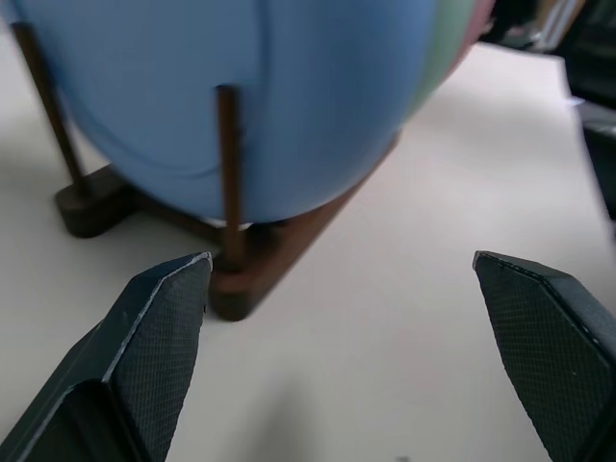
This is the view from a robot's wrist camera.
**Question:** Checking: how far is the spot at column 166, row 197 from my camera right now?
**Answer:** 17.1 cm

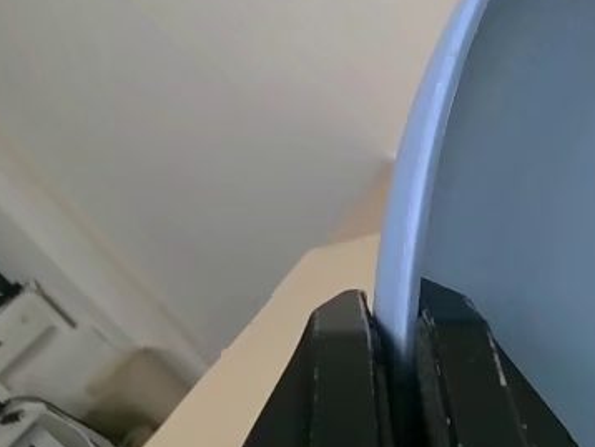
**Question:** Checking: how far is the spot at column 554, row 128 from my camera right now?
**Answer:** 12.7 cm

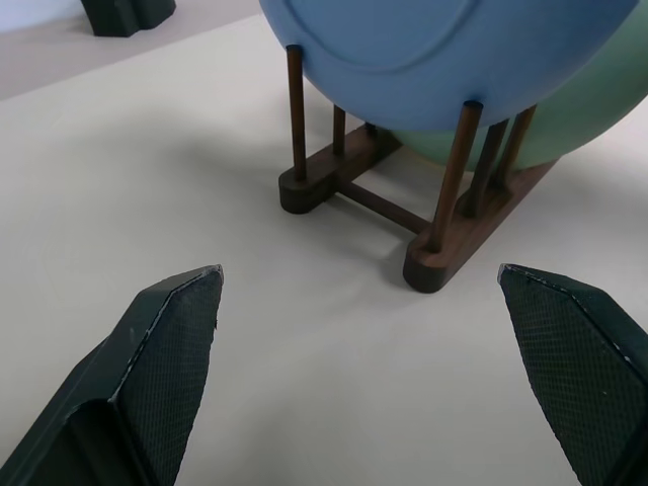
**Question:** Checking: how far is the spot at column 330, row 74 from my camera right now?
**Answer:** 18.6 cm

